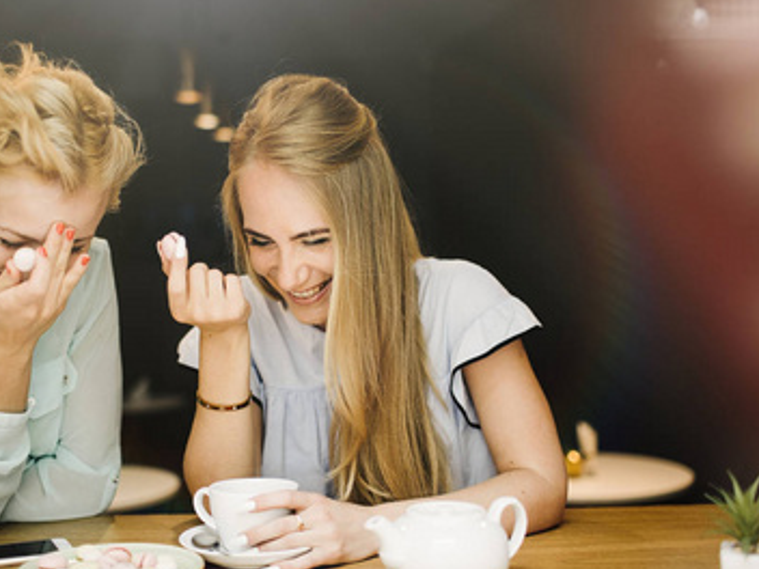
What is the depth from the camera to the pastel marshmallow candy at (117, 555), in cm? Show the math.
Opposite edges: (103, 554), (132, 555)
Physical size parallel to the image plane: about 4.1 cm
Size in the image = sqrt((132 - 103)^2 + (555 - 554)^2) = 29 px
Focal length: about 1030 px
Depth = focal length * physical size / size in the image = 1030 * 4.1 / 29 = 145.6 cm
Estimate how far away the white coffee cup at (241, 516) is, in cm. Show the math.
Opposite edges: (195, 512), (289, 512)
Physical size parallel to the image plane: about 13.6 cm
Size in the image = 289 - 195 = 94 px
Depth = focal length * physical size / size in the image = 1030 * 13.6 / 94 = 149.0 cm
